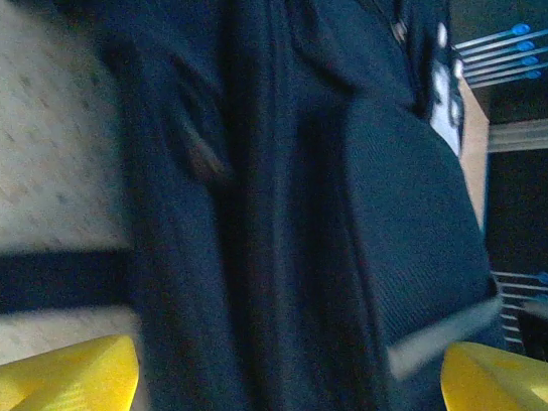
Input: Report the depth value at the spot at pixel column 259, row 107. [inches] A rough figure will do. Digits only.
Output: 5
Input: The spot at pixel column 41, row 3 farther than the spot at pixel column 56, row 358 by? [inches] A rough figure will do. Digits only.
Output: 3
Input: the depth at the spot at pixel column 6, row 388? [inches] A rough figure will do. Digits only.
Output: 3
Input: Is the distance from the camera to the spot at pixel column 367, row 335 greater than the distance to the spot at pixel column 84, row 170?
Output: no
Input: The dark strap seen at column 42, row 283 is how far from the camera? [inches] A rough figure will do. Digits only.
Output: 6
Input: Along the viewing direction, how far away is the spot at pixel column 32, row 199? [inches] A rough figure will do. Digits only.
Output: 6
